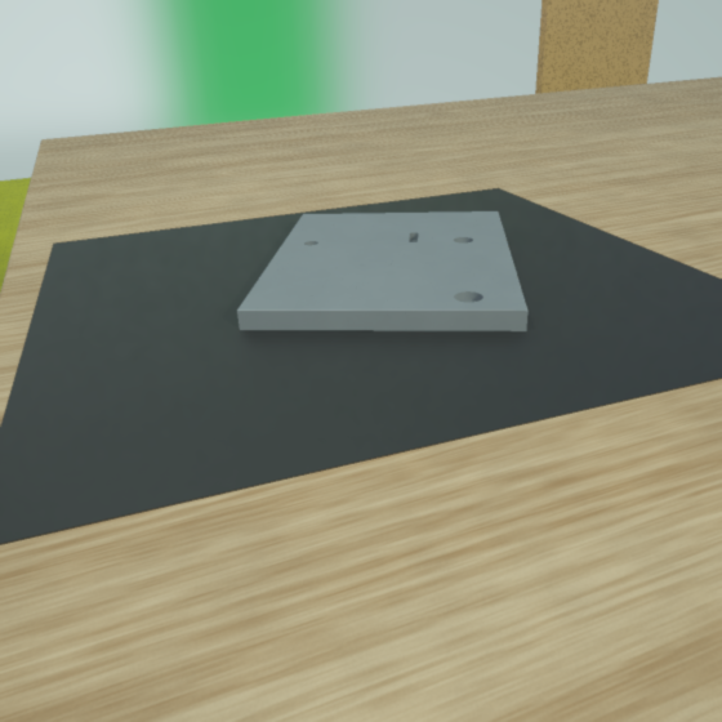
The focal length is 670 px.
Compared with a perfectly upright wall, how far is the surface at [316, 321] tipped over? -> 0 deg
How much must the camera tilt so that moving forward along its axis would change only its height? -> 63 deg
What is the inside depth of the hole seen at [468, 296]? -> 0.2 inches
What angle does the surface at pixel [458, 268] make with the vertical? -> 90 deg
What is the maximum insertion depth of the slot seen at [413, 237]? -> 0.2 inches
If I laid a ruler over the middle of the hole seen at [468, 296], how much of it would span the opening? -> 0.6 inches
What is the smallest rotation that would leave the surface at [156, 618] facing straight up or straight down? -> 0 deg
